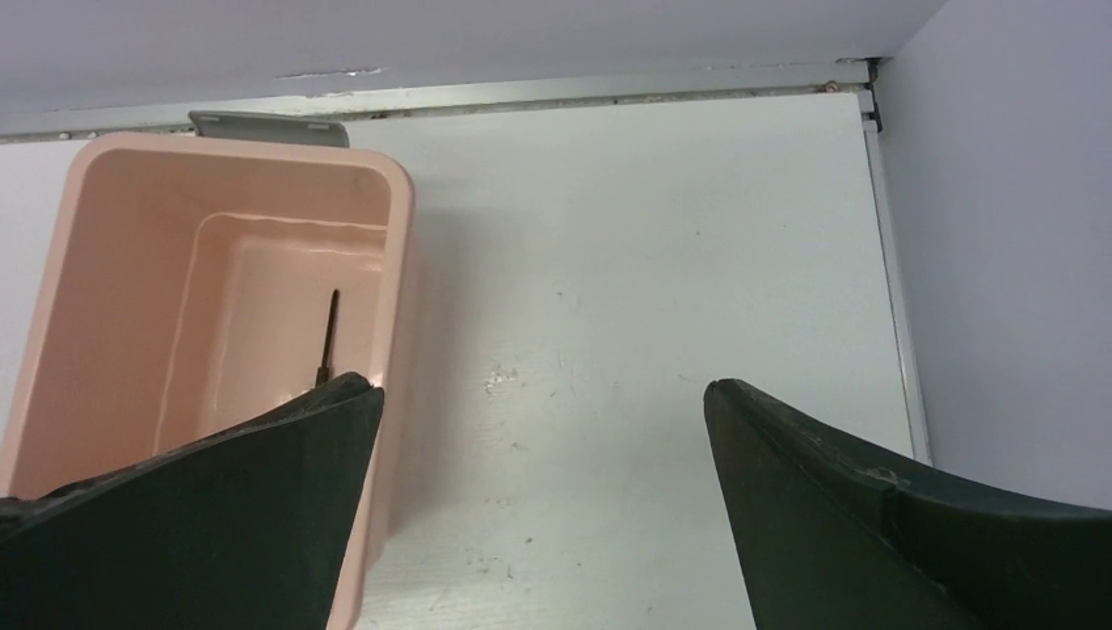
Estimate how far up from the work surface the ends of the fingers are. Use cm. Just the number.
31.8
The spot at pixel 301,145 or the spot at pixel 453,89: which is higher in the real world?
spot at pixel 301,145
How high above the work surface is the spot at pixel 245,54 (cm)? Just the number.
5.6
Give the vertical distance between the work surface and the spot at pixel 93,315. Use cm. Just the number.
11.1
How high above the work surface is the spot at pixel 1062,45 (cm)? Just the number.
14.8
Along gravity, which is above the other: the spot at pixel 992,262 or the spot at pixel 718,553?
spot at pixel 992,262
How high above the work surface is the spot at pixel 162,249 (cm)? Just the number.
7.3
